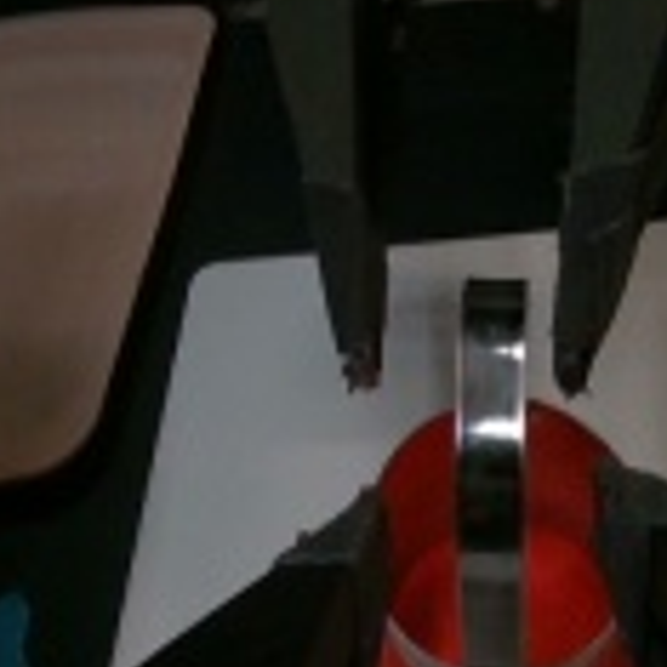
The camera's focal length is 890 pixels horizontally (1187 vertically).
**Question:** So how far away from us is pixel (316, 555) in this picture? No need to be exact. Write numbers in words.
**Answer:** Eleven centimetres

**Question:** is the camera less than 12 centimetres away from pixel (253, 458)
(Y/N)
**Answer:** N

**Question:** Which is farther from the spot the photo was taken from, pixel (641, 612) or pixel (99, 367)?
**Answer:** Pixel (99, 367)

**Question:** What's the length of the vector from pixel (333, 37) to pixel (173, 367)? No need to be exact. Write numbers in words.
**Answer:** Fourteen centimetres

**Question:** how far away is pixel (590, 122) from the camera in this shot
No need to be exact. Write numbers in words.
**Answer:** Sixteen centimetres

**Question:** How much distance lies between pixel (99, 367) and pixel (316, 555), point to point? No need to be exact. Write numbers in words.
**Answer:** Nineteen centimetres

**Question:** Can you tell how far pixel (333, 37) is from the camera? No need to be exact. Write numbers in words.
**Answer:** Eighteen centimetres

